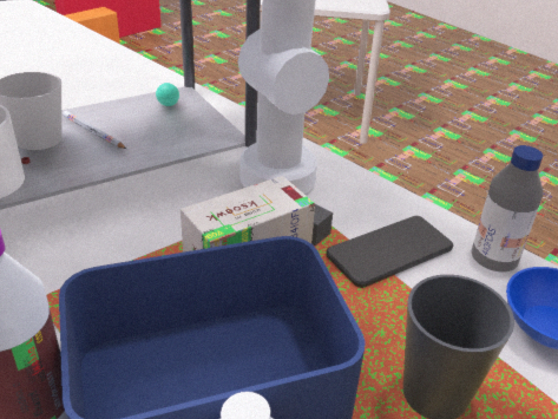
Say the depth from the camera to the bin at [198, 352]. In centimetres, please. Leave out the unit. 56.1
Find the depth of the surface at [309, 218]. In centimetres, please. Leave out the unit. 64.3
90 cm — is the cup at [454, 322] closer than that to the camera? yes
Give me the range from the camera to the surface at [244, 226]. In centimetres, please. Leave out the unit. 59.8
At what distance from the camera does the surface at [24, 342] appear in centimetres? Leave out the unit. 43.1
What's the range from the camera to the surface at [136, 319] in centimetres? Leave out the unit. 56.3
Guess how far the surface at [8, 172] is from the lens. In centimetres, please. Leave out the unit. 73.2
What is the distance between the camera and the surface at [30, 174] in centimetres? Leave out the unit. 77.9
